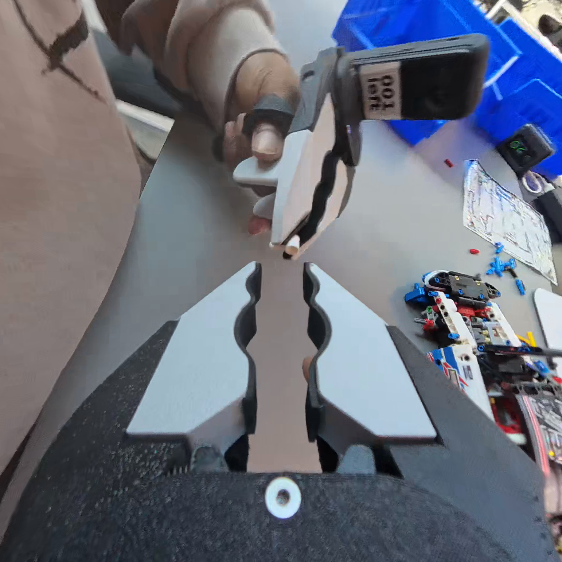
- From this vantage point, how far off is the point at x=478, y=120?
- 58.7cm.
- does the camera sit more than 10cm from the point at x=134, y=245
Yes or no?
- Yes.
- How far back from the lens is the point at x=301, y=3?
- 49.5cm.
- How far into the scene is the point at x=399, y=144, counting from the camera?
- 44.6cm.
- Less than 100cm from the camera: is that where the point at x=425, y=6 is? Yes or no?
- Yes.
